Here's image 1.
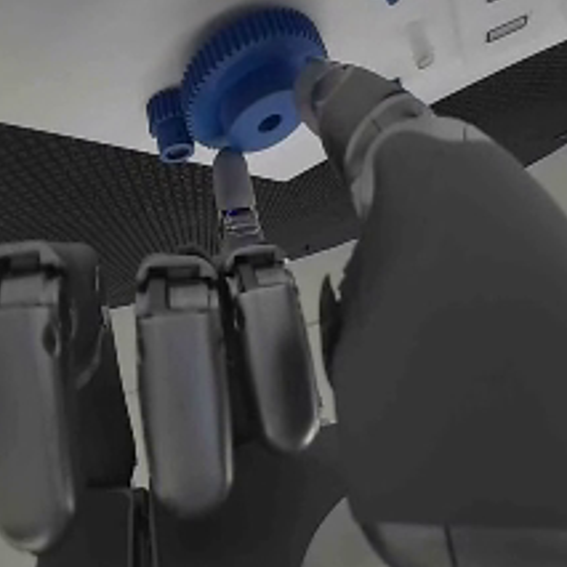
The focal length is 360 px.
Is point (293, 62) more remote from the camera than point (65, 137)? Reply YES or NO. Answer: NO.
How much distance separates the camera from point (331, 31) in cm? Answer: 13.9 centimeters.
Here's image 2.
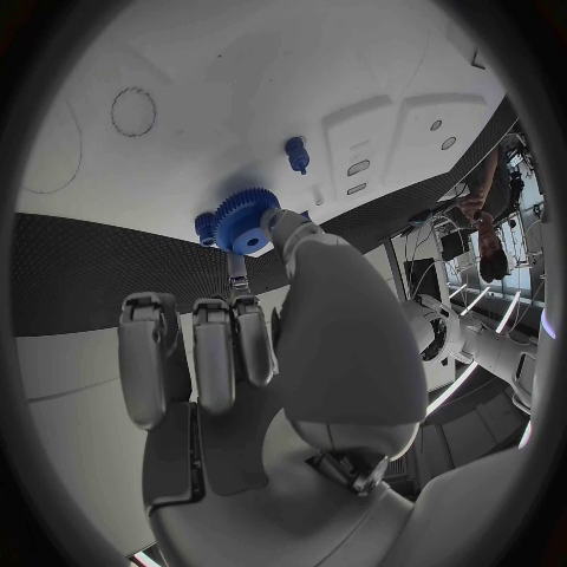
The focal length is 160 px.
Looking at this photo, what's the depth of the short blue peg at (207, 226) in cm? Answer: 14.2 centimeters.
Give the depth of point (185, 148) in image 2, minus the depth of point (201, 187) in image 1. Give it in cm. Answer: -21.2 centimeters.
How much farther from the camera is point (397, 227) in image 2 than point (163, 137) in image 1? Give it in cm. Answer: 39.9 centimeters.
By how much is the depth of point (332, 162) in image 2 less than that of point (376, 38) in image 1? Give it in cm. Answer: 2.4 centimeters.
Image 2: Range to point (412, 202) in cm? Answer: 30.7 centimeters.
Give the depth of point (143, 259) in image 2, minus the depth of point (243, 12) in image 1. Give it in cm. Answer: 5.4 centimeters.
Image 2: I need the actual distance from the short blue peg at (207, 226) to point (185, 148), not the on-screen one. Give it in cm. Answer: 7.1 centimeters.
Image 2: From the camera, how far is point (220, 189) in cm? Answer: 12.3 centimeters.
